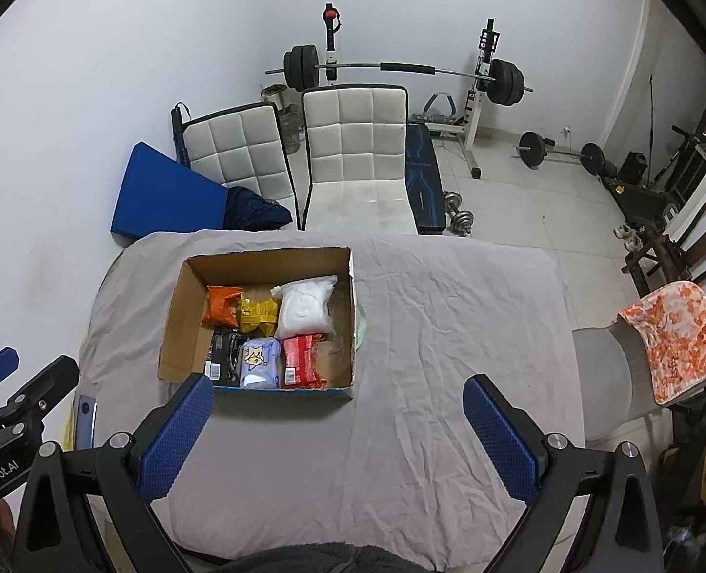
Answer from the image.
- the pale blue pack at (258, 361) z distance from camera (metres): 0.50
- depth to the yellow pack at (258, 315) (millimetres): 534
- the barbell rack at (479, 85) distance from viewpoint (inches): 60
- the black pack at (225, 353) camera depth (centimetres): 52
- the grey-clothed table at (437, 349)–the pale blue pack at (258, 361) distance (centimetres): 33
